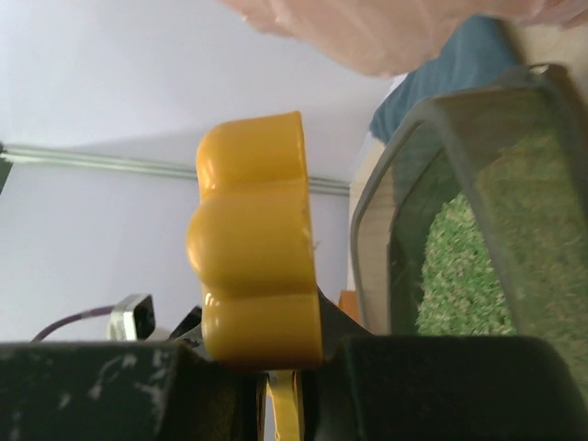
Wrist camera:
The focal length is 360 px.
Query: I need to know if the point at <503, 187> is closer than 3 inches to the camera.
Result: No.
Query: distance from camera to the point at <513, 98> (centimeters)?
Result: Maybe 18.8 centimeters.
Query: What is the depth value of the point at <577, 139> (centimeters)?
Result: Estimated at 16.0 centimeters.
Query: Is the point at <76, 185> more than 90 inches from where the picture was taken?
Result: No.
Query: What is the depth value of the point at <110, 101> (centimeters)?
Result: The point at <110, 101> sits about 75.1 centimeters away.
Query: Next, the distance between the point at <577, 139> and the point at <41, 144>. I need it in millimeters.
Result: Just about 1093 millimeters.
